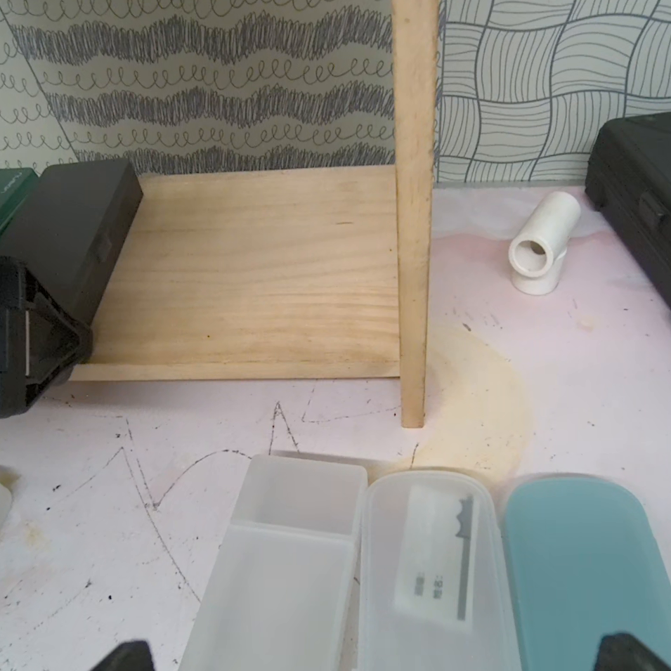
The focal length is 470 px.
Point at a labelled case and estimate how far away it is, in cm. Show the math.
Position in the image: (264, 636)
Edges: (190, 635), (339, 661)
Apparent span = √((339 − 190)² + (661 − 635)²) = 151 px
True span ≈ 7.3 cm
Depth = focal length × true span ÷ apparent span = 470 × 7.3 ÷ 151 = 22.7 cm
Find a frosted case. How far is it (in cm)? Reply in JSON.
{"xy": [431, 636], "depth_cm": 22.6}
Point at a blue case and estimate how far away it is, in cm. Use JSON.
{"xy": [584, 602], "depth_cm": 23.2}
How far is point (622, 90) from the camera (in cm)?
44.5
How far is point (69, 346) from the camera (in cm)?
26.7
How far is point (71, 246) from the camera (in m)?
0.31
